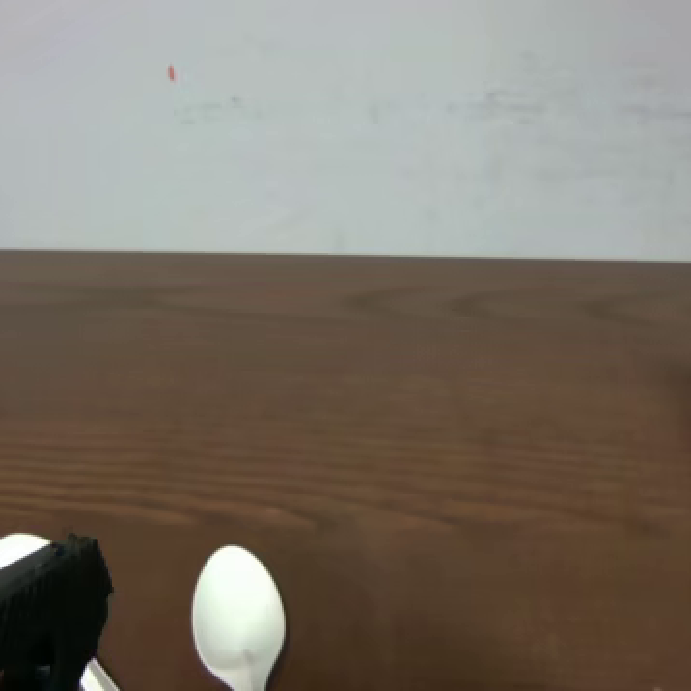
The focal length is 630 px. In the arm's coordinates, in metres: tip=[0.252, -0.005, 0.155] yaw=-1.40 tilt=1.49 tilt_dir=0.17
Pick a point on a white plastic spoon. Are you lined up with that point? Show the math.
White plastic spoon: pixel (238, 601)
Going straight down, the gripper lands: below the image
Gap right in the image ≈ -0.064 m
Gap up in the image ≈ 0.112 m
Image right, in the arm's axes = (cos(yaw), sin(yaw)) = (cos(-1.40), sin(-1.40)) = (0.170, -0.985)
Image up, in the arm's axes = (-sin(yaw), cos(yaw)) = (0.985, 0.170)
Move = gap right · image right + gap up · image up = -0.064 · (0.170, -0.985) + 0.112 · (0.985, 0.170) = (0.099, 0.082) m
New position = tip + move = (0.252, -0.005) + (0.099, 0.082) = (0.351, 0.077) m
Length of the move = √(0.099² + 0.082²) = 0.129 m
Lined up (within 0.02 m)? 0.129 ≥ 0.02, so no
